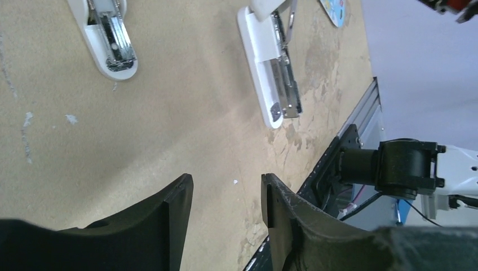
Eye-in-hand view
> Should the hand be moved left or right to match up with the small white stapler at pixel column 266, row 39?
right
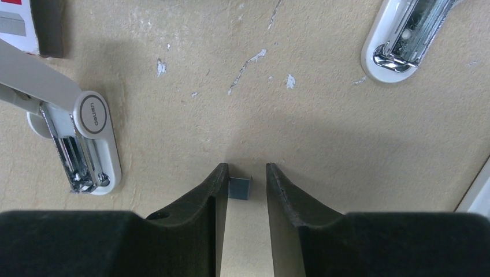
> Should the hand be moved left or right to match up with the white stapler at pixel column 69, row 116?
left
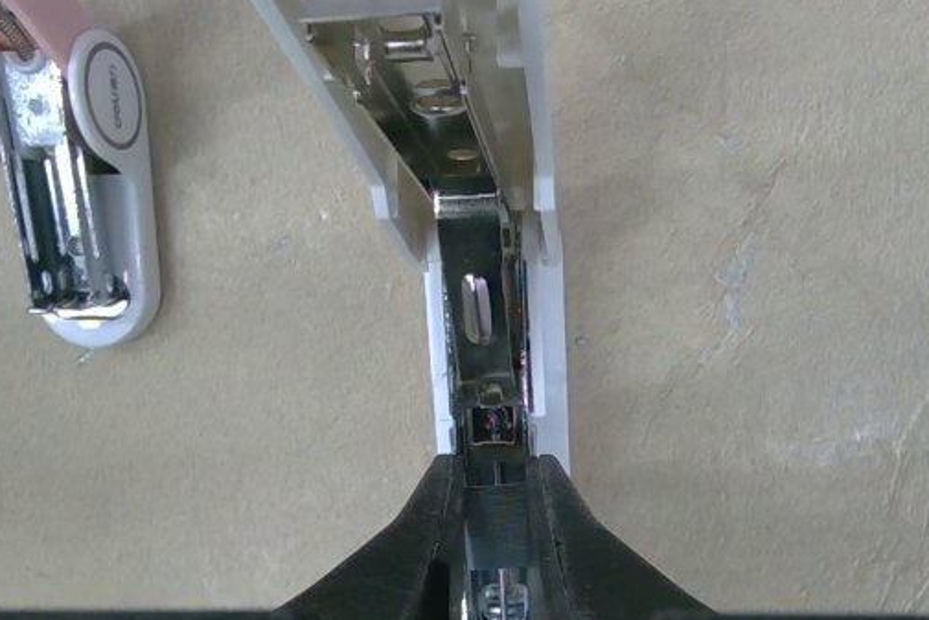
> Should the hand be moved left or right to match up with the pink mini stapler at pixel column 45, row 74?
left
